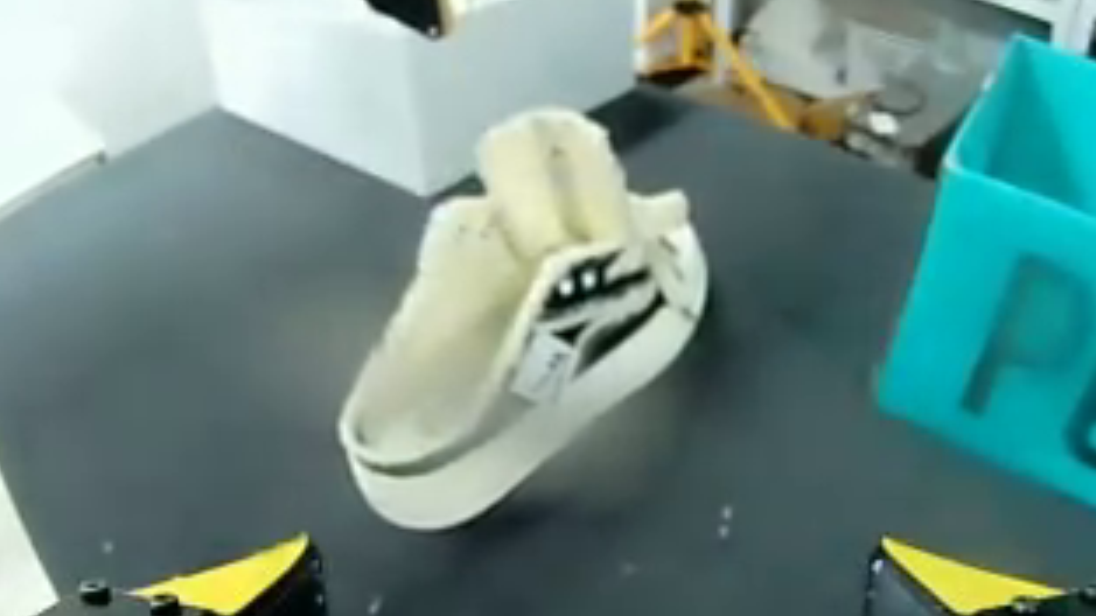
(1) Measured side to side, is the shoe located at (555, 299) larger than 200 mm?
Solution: no
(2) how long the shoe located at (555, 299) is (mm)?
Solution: around 205 mm
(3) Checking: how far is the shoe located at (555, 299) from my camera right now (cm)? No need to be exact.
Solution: around 35 cm
